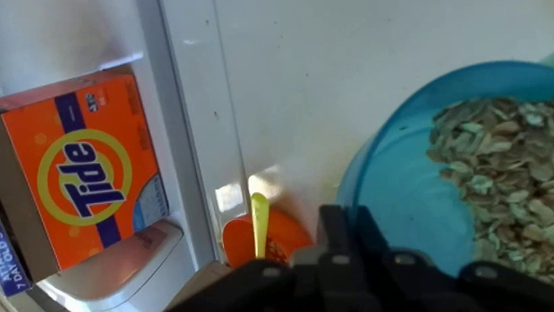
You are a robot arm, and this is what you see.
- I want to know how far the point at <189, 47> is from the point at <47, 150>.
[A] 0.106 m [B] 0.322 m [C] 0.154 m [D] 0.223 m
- [D]
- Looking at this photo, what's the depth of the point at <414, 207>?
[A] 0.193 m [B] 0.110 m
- [A]
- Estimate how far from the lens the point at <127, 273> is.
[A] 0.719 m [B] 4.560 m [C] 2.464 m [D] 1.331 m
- [A]
